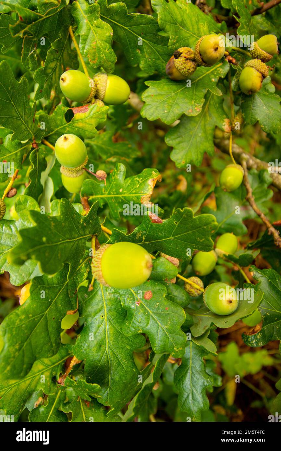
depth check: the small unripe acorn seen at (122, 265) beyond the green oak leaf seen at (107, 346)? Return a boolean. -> False
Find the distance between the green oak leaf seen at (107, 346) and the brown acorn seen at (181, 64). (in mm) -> Approximately 150 millimeters
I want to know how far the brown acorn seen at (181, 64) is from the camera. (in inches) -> Approximately 8.7 inches
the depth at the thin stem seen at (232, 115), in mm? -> Approximately 263 millimeters
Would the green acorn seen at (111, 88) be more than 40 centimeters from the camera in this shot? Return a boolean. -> False
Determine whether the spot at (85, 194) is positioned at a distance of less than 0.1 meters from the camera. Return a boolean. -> False
